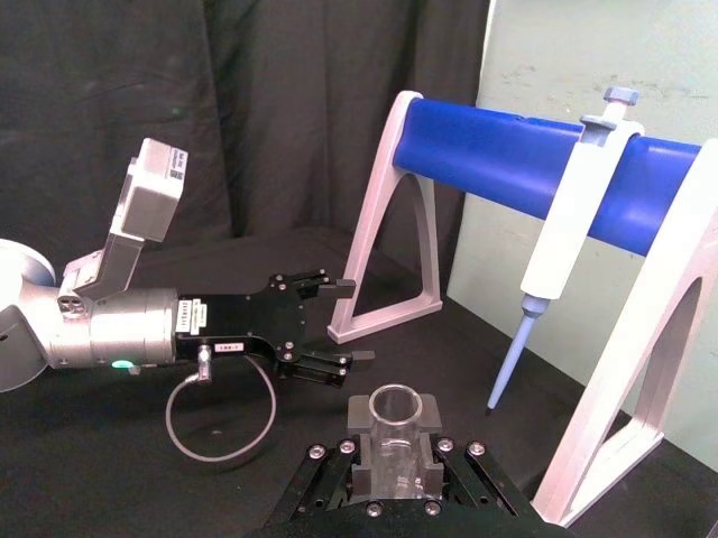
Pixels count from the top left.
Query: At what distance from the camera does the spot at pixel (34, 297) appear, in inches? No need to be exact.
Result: The depth is 11 inches.
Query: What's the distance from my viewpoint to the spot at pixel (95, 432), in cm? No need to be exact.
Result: It's roughly 39 centimeters from the lens.
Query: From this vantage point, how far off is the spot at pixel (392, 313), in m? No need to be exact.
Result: Roughly 0.57 meters.
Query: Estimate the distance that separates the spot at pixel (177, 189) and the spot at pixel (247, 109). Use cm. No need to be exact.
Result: ~53 centimeters
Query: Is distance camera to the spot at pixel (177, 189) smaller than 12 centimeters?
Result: no
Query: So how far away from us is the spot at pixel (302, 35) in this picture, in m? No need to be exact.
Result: Approximately 0.69 meters.
